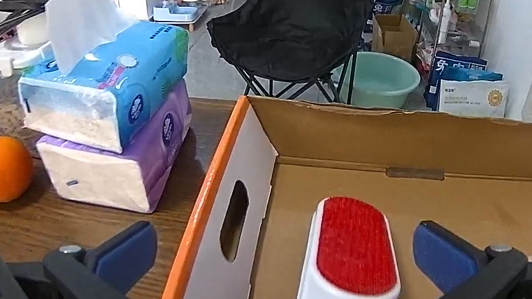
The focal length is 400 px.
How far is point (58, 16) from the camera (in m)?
0.248
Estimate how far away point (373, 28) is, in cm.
218.8
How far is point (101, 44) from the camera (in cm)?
29.8
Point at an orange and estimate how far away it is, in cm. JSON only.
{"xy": [1, 168], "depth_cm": 29.3}
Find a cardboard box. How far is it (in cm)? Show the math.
Pixel: (394, 37)
Edges: (373, 30), (416, 41)
Size in pixels = sqrt((416 - 373)^2 + (41 - 30)^2) = 44 px
True size ≈ 23.7 cm
Distance from the camera = focal length * true size / size in pixels = 400 * 23.7 / 44 = 215.5 cm
